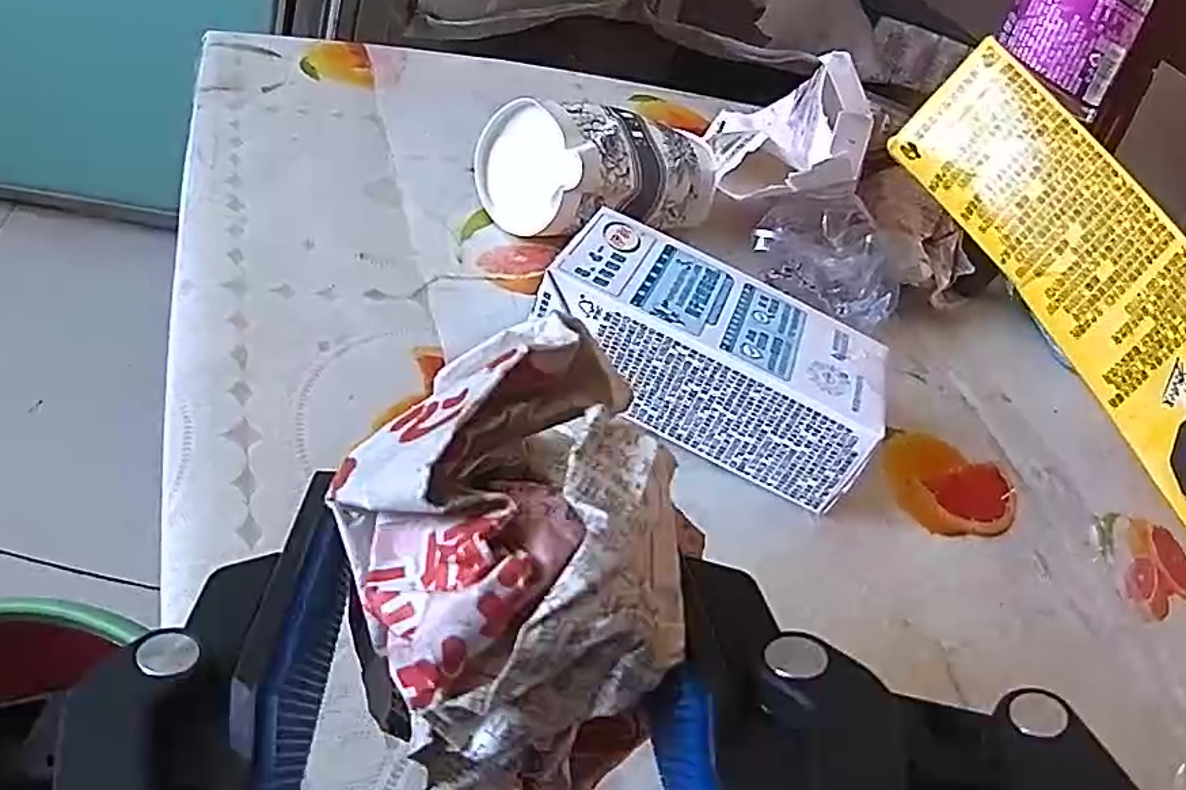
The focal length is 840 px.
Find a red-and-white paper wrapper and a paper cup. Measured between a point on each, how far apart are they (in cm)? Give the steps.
Red-and-white paper wrapper: at (513, 528), depth: about 8.5 cm
Paper cup: at (550, 167), depth: about 30.6 cm
Offset across the image: about 7.5 cm
Depth offset = 30.6 - 8.5 = 22.1 cm
Distance = sqrt(offset across the image^2 + depth offset^2) = sqrt(7.5^2 + 22.1^2) = 23.3 cm
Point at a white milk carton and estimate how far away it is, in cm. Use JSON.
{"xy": [753, 382], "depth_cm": 22.6}
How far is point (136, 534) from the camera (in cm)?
66.6
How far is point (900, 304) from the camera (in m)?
0.359
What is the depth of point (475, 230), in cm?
31.7
